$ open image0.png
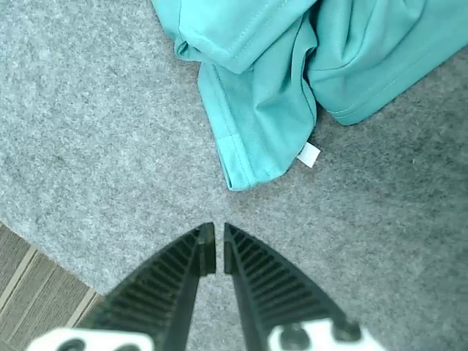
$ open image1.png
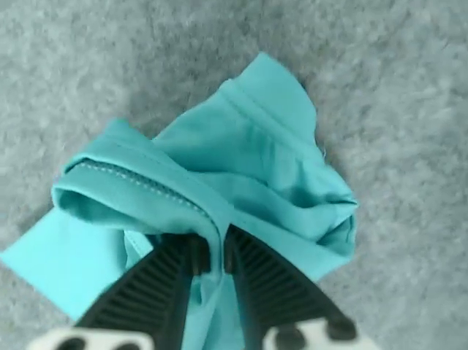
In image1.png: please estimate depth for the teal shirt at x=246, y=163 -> 15.1 cm
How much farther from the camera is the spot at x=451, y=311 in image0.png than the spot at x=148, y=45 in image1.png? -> 7.6 cm
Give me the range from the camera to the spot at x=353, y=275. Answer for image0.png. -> 24.4 cm
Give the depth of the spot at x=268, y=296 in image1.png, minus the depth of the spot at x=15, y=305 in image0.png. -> -100.9 cm
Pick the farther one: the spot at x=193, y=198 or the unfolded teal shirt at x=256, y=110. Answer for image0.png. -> the spot at x=193, y=198
